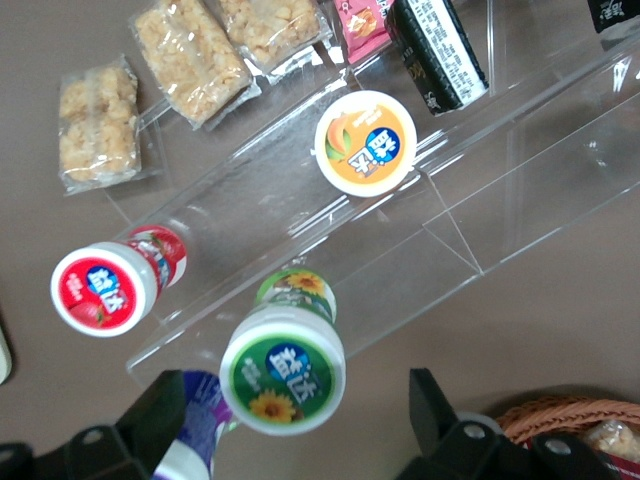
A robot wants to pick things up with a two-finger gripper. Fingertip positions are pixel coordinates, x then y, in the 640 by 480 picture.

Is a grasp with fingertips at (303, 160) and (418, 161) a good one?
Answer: Yes

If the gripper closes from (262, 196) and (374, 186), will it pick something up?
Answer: No

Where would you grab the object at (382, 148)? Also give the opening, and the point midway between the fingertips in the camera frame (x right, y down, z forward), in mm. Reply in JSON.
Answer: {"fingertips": [[347, 80], [375, 208]], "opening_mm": 78, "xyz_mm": [22, -57, 232]}

